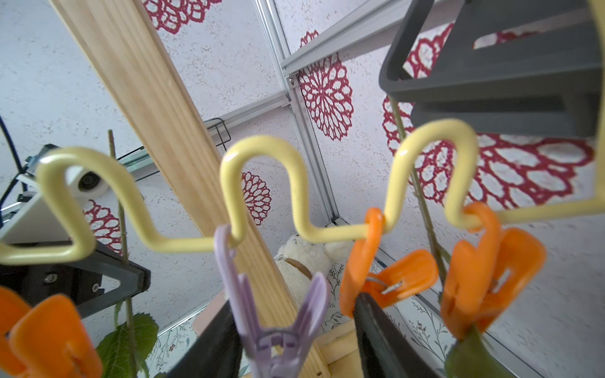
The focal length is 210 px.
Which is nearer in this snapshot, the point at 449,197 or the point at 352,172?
the point at 449,197

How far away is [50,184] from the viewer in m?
0.066

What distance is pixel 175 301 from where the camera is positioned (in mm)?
593

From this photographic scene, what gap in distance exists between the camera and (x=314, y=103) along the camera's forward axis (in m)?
0.508

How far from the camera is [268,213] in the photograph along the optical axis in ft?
2.066

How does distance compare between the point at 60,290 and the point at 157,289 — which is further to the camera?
the point at 157,289

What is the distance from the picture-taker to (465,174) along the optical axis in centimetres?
7.3

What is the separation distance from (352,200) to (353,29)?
1.205 feet

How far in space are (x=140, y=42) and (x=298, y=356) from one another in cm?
20.1

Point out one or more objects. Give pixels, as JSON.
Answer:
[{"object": "lilac clothespin", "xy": [277, 364]}]

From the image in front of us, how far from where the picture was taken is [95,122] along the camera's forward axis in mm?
428

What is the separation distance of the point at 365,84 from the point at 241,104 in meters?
0.316

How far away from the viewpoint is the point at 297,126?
0.587m

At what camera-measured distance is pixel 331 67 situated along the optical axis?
0.389 metres

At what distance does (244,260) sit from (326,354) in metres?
0.219

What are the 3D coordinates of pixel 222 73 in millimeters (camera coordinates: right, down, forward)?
(-181, -241, 491)

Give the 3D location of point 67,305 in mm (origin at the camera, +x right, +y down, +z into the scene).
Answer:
(-92, 44, 84)

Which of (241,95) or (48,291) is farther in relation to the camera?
(241,95)
